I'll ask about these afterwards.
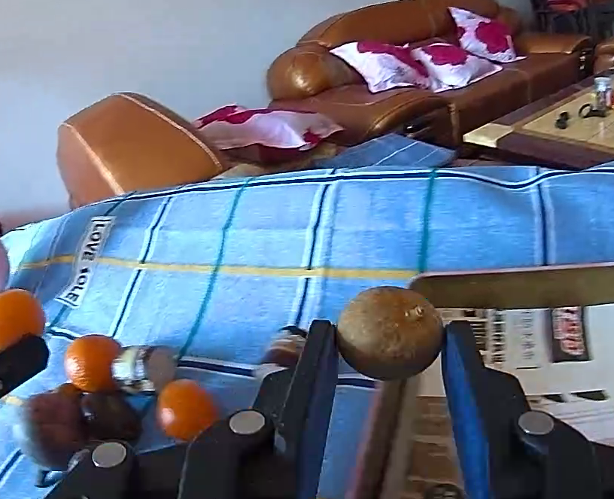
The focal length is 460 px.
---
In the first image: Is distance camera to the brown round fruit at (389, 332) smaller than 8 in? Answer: yes
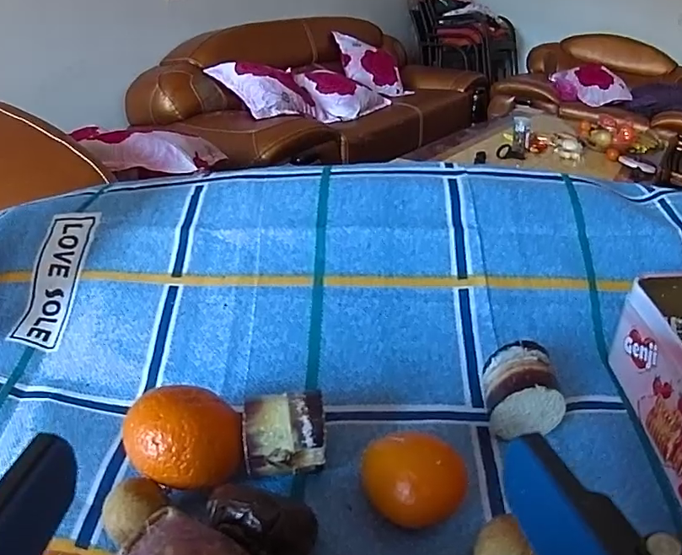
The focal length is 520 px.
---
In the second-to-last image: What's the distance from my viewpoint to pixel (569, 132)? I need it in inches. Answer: roughly 50 in
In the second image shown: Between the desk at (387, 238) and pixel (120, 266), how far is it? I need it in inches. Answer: roughly 6 in
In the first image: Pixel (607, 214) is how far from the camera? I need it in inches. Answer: roughly 10 in
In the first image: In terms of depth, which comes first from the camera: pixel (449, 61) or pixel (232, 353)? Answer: pixel (232, 353)
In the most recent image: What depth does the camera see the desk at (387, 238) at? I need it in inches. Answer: roughly 11 in
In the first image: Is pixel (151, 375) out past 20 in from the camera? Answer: no
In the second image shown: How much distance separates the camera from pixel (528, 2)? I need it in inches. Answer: roughly 140 in
